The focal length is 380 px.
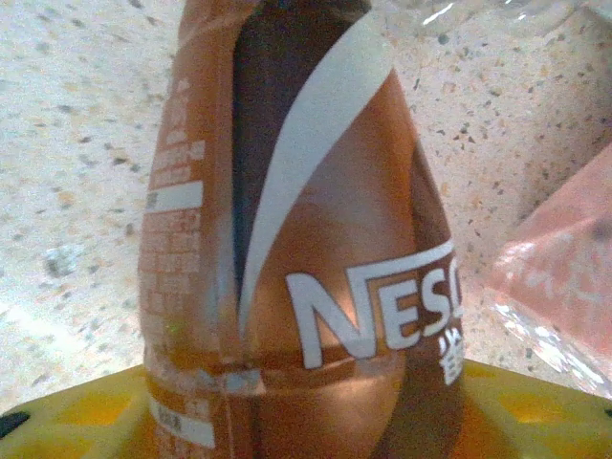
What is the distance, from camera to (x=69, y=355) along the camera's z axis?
0.353 feet

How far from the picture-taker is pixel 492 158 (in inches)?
4.77

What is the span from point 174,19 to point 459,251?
0.359ft

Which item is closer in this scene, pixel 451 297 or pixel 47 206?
pixel 451 297

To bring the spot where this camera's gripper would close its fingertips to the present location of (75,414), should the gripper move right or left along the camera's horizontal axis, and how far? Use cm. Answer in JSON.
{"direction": "left", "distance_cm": 4.3}

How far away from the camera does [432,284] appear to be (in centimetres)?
6.0

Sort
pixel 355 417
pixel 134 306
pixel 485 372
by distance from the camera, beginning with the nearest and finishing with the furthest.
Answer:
pixel 355 417 → pixel 485 372 → pixel 134 306

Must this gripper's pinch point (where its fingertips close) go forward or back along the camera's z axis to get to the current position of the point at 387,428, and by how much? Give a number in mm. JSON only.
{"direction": "back", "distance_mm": 39}

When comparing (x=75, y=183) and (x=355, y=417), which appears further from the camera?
(x=75, y=183)

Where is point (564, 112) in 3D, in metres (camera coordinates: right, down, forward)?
(0.085, -0.040, 0.123)

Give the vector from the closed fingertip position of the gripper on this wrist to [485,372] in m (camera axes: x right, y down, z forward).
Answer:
(0.036, -0.006, -0.016)

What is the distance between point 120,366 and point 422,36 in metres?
0.131

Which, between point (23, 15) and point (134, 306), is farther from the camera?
point (134, 306)

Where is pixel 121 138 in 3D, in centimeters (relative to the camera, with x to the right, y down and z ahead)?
(-4.8, -2.5, 9.6)

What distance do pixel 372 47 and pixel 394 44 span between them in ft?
0.162

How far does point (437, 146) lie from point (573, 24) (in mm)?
57

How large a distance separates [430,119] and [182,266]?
89 millimetres

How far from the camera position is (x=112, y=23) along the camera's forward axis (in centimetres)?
8.9

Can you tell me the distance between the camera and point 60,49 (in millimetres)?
88

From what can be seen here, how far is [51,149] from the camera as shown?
0.093 metres

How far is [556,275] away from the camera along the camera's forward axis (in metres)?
0.084

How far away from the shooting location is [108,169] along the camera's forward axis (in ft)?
0.319

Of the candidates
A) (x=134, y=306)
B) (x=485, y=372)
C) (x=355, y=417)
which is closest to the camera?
(x=355, y=417)

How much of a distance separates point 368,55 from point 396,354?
4.8cm

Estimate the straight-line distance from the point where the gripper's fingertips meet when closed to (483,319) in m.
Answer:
0.078

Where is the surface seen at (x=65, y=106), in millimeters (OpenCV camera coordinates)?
(-60, -31, 91)

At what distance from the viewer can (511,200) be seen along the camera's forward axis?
12.7cm
